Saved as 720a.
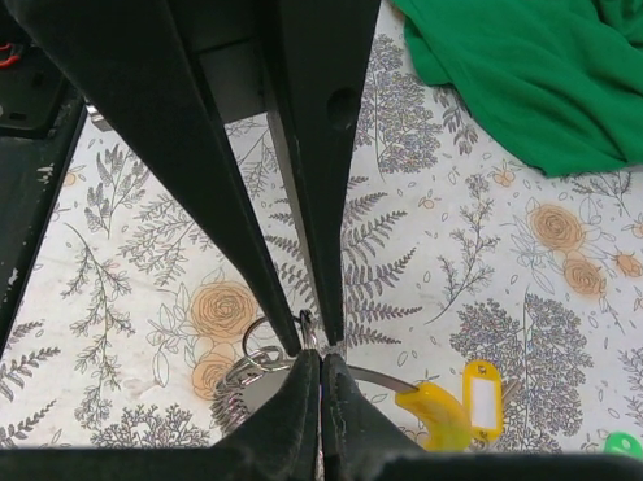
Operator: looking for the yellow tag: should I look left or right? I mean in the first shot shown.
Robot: right
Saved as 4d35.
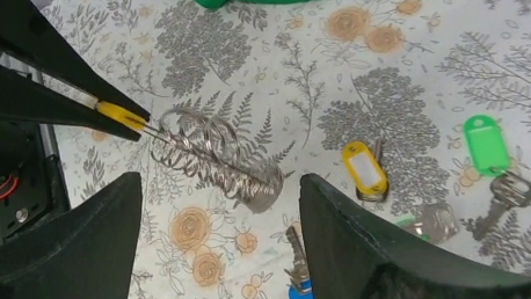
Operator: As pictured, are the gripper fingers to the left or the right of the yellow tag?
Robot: right
